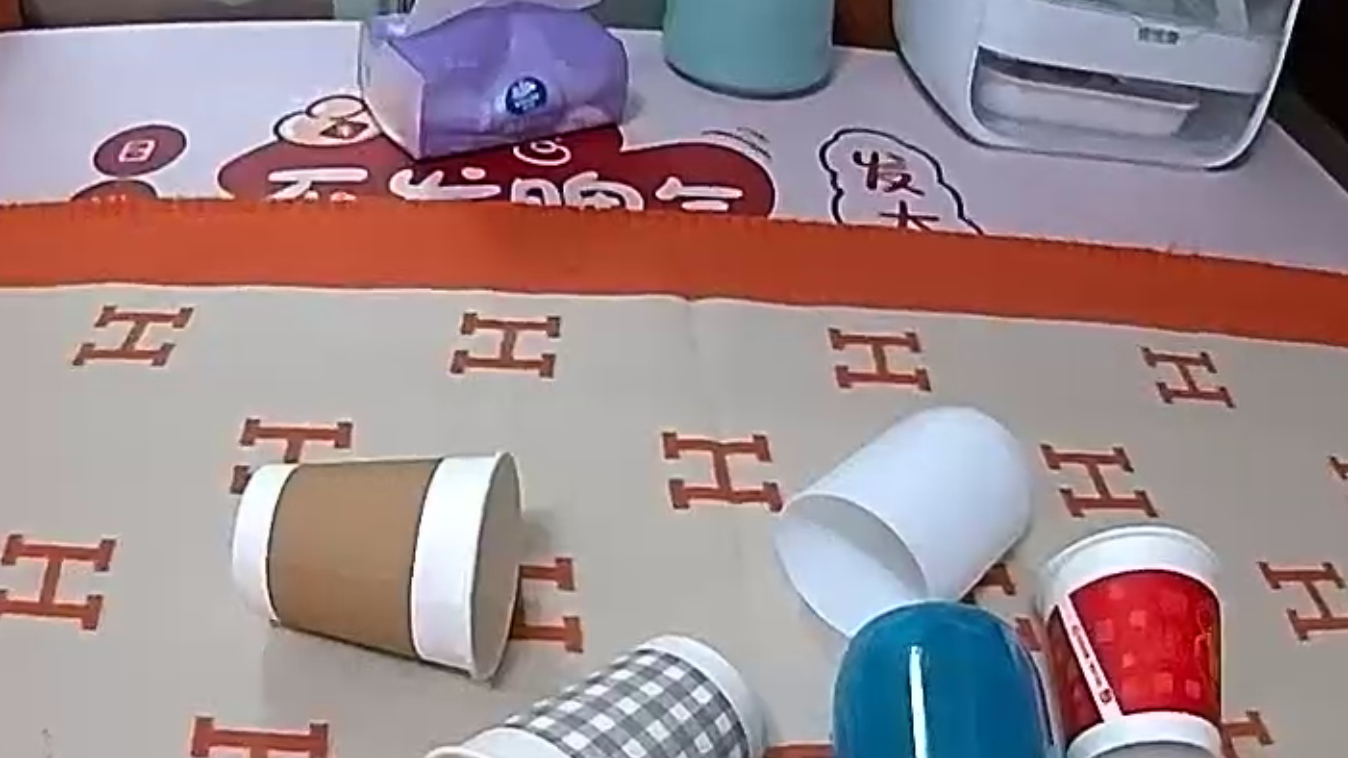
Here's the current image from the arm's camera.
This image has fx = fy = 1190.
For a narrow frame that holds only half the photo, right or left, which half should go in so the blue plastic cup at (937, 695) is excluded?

left

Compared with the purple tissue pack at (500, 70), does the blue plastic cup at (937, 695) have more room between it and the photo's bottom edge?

no

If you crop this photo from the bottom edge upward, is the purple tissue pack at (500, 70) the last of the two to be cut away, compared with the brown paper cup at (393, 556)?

yes

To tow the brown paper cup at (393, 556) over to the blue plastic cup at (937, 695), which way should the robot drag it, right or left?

right

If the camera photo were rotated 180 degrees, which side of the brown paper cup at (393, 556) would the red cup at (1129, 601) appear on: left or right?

left

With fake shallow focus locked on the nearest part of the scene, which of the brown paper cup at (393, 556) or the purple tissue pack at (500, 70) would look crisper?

the brown paper cup

